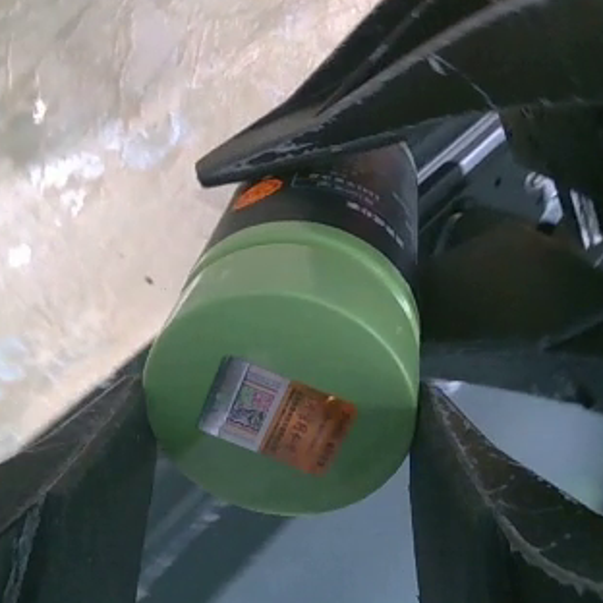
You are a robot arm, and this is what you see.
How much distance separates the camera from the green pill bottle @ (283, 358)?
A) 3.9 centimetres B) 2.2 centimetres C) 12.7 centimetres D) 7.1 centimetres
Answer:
C
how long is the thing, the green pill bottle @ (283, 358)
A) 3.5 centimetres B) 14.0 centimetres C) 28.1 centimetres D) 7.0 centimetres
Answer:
D
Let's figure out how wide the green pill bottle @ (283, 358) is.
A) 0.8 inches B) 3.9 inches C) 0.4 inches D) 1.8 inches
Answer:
D
